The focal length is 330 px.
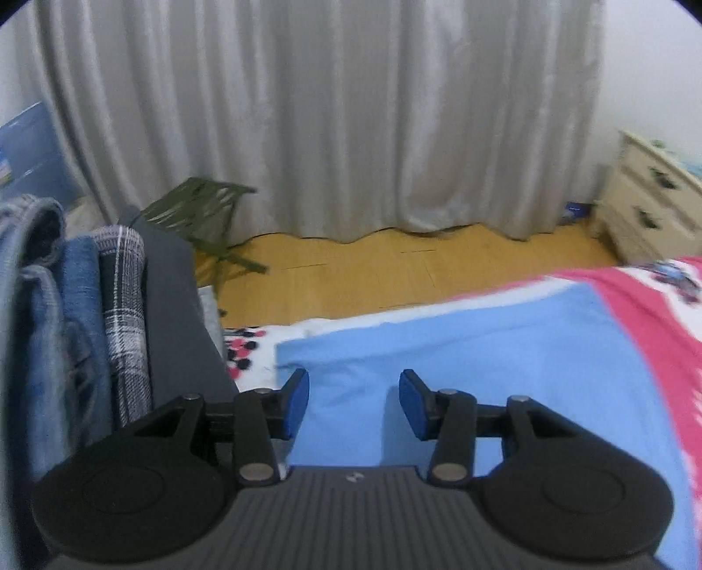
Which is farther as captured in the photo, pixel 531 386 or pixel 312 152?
pixel 312 152

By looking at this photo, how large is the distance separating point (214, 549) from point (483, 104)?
1.12 m

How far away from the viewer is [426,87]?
0.79 meters

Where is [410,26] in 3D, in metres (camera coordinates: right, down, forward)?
(0.169, -0.740, 0.654)

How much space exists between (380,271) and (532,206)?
0.66m

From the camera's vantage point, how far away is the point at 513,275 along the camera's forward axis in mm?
1043

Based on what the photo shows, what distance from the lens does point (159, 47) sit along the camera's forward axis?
547mm

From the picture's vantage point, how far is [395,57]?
0.71 meters

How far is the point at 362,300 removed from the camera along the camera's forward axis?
0.96m

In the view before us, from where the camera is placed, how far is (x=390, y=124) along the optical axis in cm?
86.3

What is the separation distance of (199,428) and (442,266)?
105.8 centimetres

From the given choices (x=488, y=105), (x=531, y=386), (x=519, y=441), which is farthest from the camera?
(x=488, y=105)

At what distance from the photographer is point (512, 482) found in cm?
5.0

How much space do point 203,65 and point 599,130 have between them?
4.614ft

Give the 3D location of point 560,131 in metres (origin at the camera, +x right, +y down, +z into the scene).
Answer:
(0.755, -0.585, 0.869)

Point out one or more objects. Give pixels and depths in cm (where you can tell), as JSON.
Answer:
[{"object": "grey curtain", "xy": [329, 110], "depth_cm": 79.7}, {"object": "light blue garment", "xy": [483, 351], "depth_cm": 18.3}, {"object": "pink flowered bedspread", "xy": [636, 298]}, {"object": "wooden floor", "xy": [351, 276], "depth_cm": 102.7}, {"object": "green folding stool", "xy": [198, 206], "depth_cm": 82.0}, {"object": "cream nightstand", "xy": [654, 206]}]

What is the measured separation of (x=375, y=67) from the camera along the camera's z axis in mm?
727

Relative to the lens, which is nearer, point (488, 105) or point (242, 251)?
point (488, 105)
